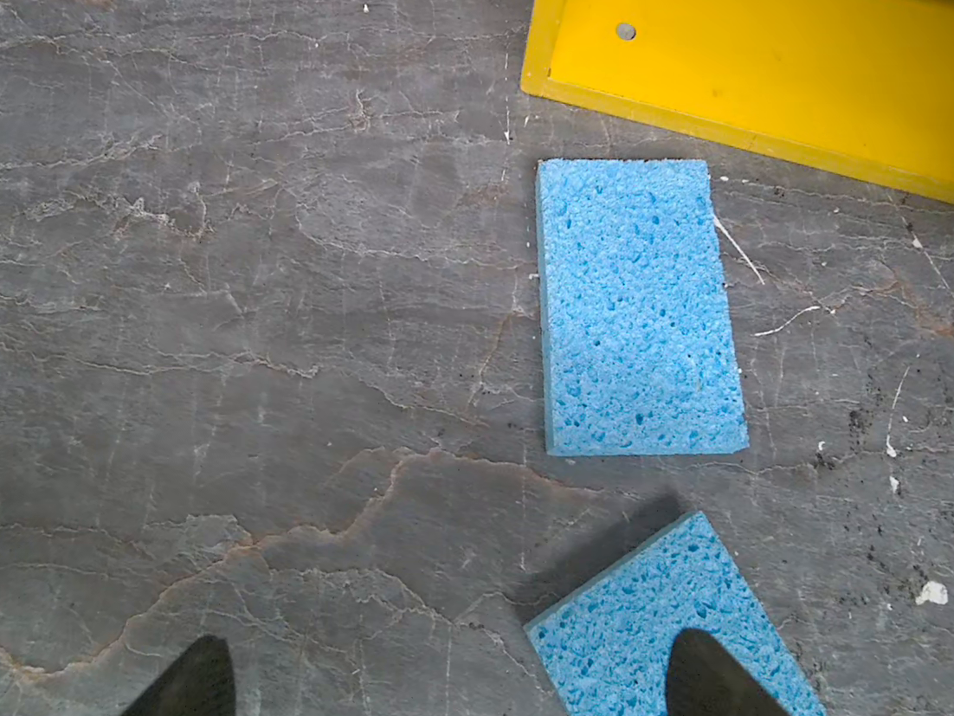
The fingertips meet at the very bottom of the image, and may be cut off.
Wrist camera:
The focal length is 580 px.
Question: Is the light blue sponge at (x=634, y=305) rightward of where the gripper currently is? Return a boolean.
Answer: True

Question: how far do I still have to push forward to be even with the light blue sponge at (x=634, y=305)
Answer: About 15.9 cm

